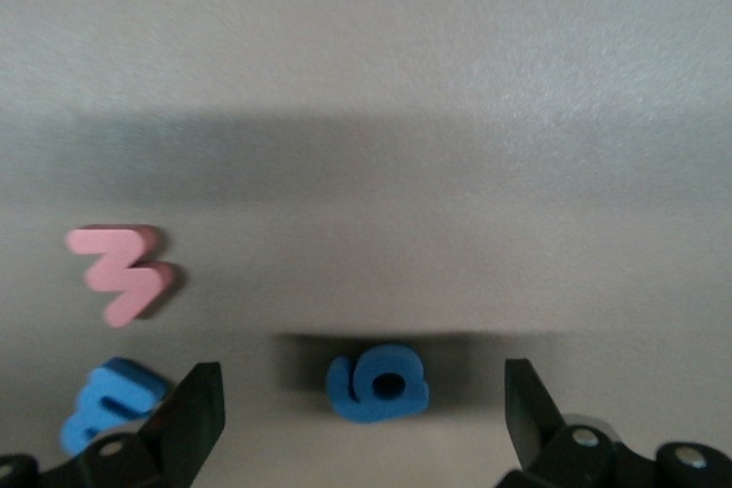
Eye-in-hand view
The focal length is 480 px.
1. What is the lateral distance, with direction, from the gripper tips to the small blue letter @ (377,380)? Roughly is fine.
right: 4 millimeters
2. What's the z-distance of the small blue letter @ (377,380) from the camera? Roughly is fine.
roughly 167 millimeters
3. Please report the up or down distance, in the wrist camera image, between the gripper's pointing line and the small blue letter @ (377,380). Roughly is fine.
down: 6 millimeters
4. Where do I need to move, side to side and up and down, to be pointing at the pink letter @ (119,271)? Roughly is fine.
left: 82 millimeters; up: 34 millimeters
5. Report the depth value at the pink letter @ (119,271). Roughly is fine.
roughly 159 millimeters
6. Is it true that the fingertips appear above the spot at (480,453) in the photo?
yes
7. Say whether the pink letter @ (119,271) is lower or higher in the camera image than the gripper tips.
higher
